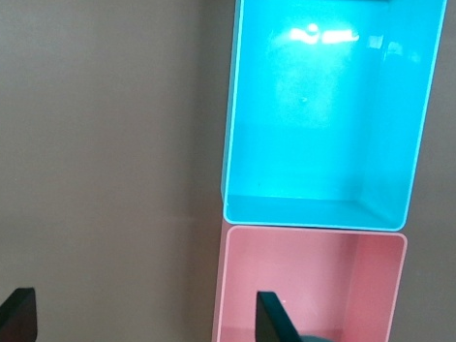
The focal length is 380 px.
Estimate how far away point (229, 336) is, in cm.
62.4
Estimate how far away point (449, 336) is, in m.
0.63
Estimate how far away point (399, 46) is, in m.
0.50
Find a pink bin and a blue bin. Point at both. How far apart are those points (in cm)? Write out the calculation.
Pink bin: pixel (333, 279), depth ≈ 60.6 cm
Blue bin: pixel (336, 39), depth ≈ 53.7 cm
Gap in the image plane ≈ 36.9 cm
Depth gap = 60.6 - 53.7 = 6.9 cm
Total distance = sqrt(gap in the image plane^2 + depth gap^2) = sqrt(36.9^2 + 6.9^2) = 37.5 cm
